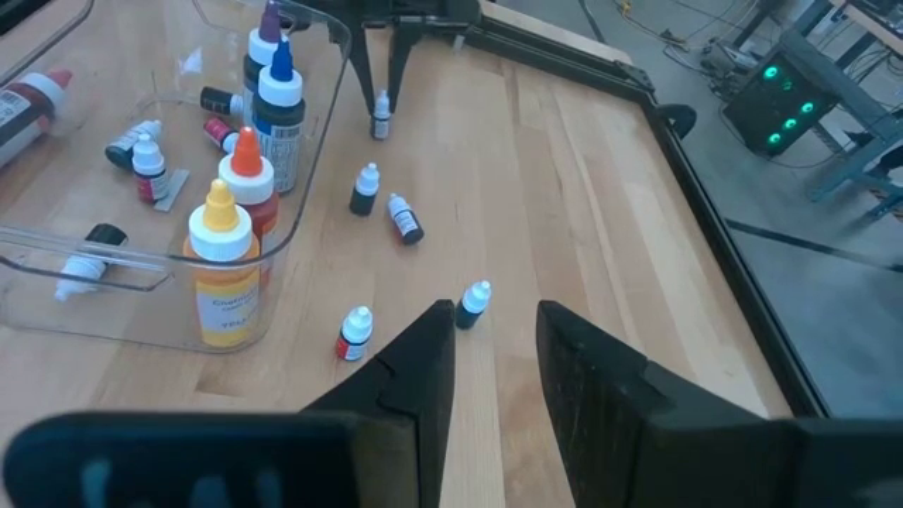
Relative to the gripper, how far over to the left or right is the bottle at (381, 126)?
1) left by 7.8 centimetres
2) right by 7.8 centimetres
1) left by 7.8 centimetres
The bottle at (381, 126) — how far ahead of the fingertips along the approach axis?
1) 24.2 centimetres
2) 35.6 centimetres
2) 35.6 centimetres
